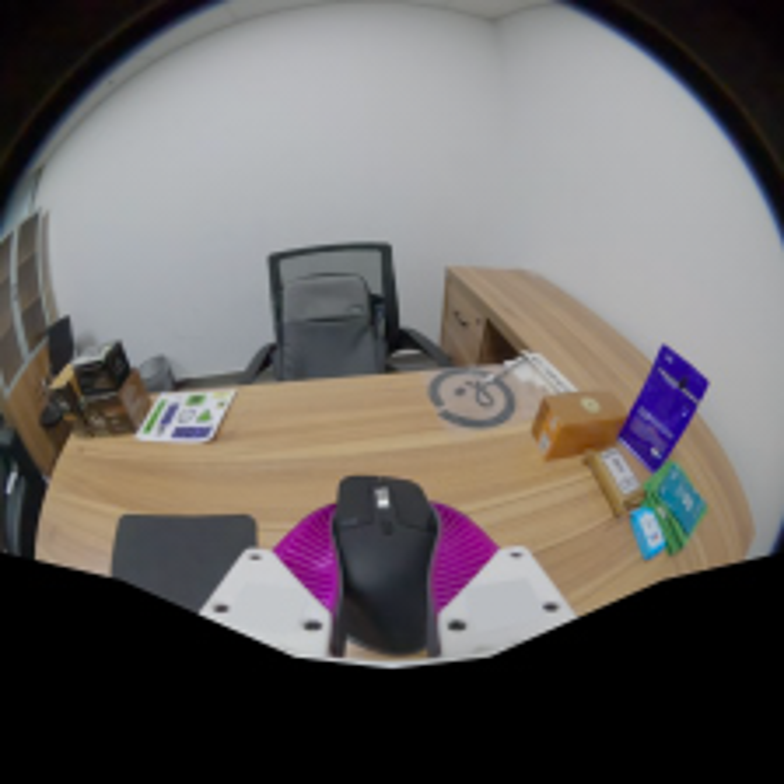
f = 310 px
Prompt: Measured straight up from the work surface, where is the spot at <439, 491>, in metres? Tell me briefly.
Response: It's 0.000 m up.

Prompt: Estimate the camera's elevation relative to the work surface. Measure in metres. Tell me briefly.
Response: It's 0.341 m up.

